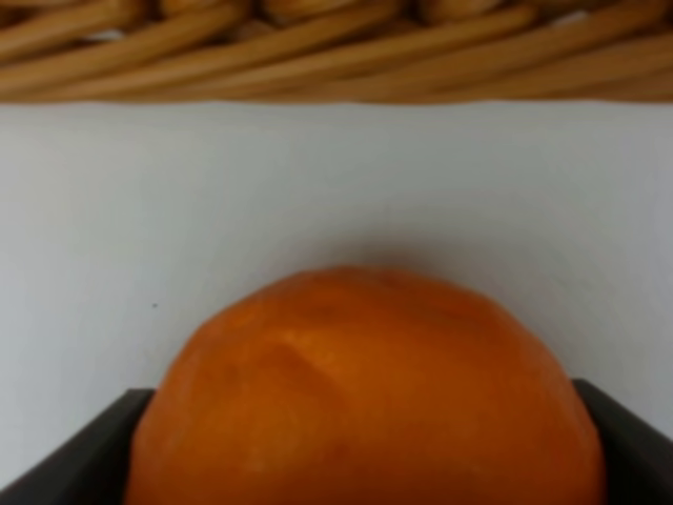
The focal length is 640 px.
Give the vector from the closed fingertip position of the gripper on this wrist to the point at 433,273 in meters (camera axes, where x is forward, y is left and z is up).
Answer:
(0.023, -0.019, 0.026)

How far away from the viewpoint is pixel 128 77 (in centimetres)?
12.7

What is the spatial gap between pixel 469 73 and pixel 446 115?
0.59 inches

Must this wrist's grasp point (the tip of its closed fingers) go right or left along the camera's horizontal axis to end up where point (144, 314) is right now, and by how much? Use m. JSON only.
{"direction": "left", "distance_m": 0.045}

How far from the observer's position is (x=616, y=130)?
144mm

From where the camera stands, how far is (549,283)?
5.66 inches

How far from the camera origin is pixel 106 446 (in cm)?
9.1

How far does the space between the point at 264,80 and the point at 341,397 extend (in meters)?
0.073

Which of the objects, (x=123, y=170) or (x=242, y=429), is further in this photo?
(x=123, y=170)

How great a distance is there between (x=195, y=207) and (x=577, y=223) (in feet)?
0.279

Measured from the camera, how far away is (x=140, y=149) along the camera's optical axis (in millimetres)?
141

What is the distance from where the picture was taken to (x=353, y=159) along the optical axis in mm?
142

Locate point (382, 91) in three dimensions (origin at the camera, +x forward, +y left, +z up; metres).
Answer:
(0.131, -0.009, 0.033)

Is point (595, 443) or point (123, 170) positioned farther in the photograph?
point (123, 170)

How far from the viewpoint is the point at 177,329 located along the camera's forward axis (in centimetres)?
14.2

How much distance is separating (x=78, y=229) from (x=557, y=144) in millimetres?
107

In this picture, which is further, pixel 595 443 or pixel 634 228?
pixel 634 228

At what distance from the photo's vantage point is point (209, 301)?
142 millimetres

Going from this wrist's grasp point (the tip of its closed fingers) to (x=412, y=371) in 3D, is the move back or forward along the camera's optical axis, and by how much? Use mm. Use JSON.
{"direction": "back", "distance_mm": 39}

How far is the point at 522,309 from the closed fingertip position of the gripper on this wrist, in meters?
0.049

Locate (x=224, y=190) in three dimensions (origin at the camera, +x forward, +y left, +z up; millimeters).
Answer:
(142, 25, 14)

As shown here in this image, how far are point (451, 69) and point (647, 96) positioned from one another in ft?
0.142

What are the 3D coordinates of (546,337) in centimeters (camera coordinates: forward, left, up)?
(14.4, -4.6, -1.9)

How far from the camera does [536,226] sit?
0.471ft
